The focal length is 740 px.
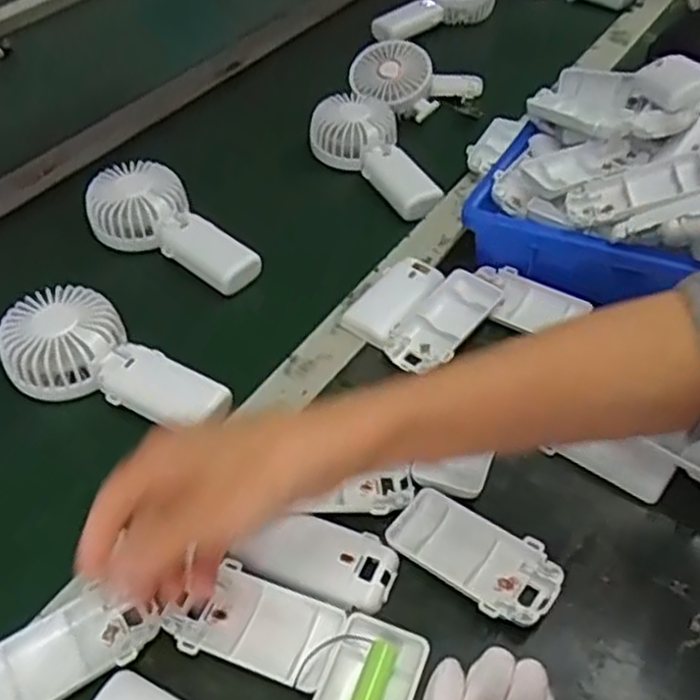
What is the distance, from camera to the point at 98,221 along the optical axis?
26.41 inches

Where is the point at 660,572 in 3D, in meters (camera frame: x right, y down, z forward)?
(0.177, 0.127, 0.422)

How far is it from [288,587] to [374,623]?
0.053 metres

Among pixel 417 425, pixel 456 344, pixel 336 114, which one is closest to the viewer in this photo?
pixel 417 425

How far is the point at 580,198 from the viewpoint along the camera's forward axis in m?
0.559

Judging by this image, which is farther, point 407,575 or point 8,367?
point 8,367

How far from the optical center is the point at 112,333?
1.811 ft

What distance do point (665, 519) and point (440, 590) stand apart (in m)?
0.145

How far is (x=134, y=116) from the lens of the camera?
0.904 meters

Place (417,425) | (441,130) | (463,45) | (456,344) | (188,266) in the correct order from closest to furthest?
1. (417,425)
2. (456,344)
3. (188,266)
4. (441,130)
5. (463,45)

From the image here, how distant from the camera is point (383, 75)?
82.9 cm

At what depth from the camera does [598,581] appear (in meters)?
0.415

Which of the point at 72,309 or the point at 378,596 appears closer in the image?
the point at 378,596

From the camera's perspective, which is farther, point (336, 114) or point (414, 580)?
point (336, 114)

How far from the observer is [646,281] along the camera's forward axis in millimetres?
526

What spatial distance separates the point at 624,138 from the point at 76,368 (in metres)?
0.458

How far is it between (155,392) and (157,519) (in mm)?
207

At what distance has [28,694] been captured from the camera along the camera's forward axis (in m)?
0.375

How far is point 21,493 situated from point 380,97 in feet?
1.784

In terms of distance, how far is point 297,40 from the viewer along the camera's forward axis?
99.5 cm

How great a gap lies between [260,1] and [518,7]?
44.3 centimetres

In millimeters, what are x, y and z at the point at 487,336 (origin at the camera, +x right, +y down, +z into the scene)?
(107, -10, 575)

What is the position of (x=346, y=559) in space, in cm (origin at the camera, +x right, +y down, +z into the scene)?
(-0.2, 11.7, 41.3)
